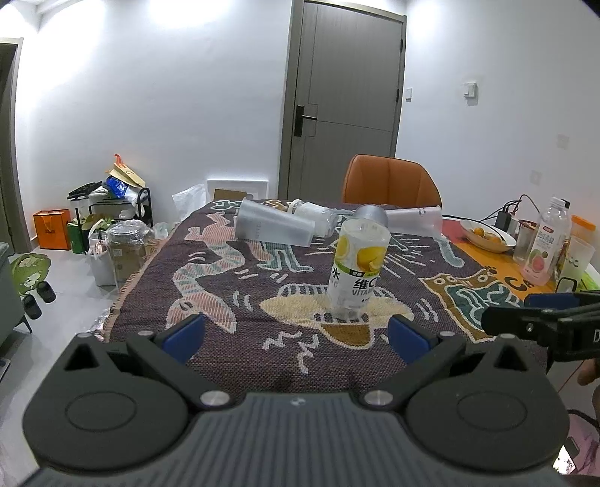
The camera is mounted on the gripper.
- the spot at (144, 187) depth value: 177.3 cm
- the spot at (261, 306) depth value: 37.6 cm
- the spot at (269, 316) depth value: 35.7 cm
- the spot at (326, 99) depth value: 176.9 cm
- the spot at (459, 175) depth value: 125.7 cm
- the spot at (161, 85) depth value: 157.1 cm
